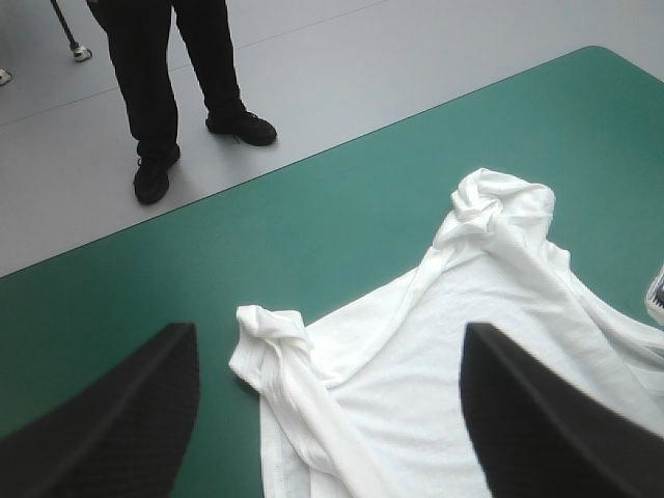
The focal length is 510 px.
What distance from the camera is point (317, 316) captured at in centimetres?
57.1

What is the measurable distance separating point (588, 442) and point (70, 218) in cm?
193.9

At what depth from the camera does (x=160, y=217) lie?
26.98 inches

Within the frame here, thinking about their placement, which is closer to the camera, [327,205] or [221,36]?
[327,205]

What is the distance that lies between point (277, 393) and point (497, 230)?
12.09 inches

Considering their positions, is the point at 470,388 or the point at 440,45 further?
the point at 440,45

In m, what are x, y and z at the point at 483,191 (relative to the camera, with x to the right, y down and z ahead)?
(0.198, -0.041, 0.654)

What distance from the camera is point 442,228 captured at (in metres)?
0.621

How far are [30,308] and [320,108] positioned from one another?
5.086 ft

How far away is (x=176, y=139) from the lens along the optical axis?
1823 millimetres

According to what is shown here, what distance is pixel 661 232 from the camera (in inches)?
24.20

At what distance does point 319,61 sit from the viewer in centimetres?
221.8

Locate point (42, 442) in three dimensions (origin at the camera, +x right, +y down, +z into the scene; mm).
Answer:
(-39, 30, 71)

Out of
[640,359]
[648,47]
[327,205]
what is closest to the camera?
[640,359]

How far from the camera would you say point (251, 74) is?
7.211 feet

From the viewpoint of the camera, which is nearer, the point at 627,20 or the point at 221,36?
the point at 221,36

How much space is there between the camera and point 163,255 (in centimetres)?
64.3

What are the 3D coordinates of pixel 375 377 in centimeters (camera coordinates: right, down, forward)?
(4.6, 15.2, 50.8)

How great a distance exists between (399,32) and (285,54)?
0.521 metres

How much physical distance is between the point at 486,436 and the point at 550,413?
28 mm

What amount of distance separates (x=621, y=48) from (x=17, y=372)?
93.30 inches

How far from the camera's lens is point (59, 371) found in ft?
1.809

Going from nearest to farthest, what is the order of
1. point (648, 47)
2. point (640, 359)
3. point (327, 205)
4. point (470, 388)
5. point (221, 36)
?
point (470, 388), point (640, 359), point (327, 205), point (221, 36), point (648, 47)
